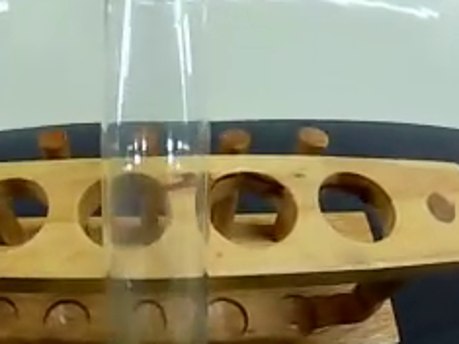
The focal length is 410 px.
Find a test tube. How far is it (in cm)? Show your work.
Pixel: (153, 143)
Edges: (108, 300), (206, 300)
Size in the image = 206 − 108 = 98 px
Physical size ≈ 2.2 cm
Depth = focal length × physical size / size in the image = 410 × 2.2 / 98 = 9.2 cm
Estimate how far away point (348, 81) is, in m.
1.60
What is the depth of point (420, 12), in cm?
210.9
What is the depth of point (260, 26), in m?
1.81
